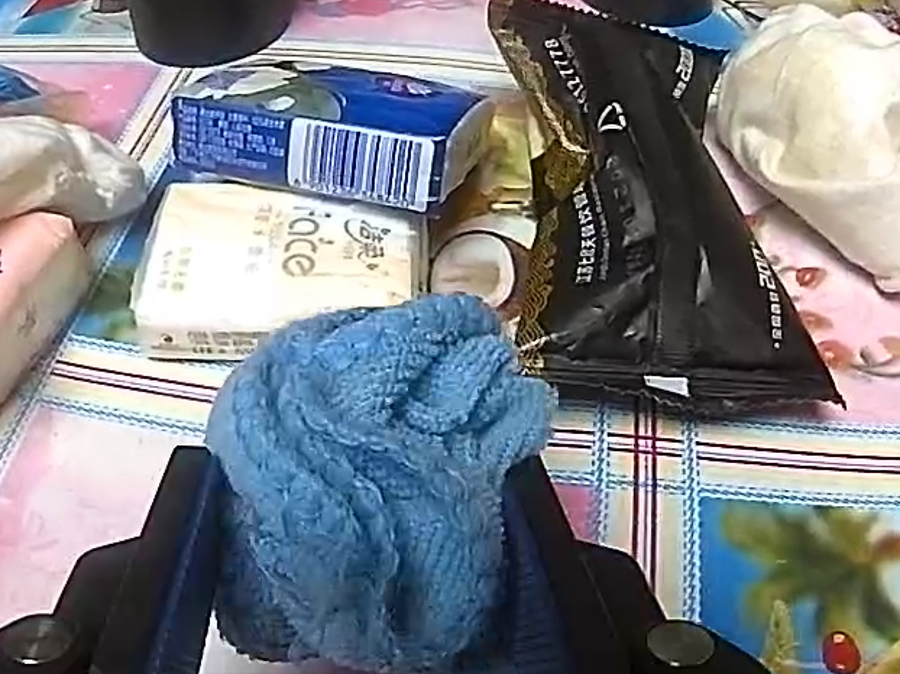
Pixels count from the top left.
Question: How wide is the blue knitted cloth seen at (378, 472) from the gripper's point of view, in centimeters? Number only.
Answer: 3.6

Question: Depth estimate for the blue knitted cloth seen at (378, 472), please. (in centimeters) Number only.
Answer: 10.0

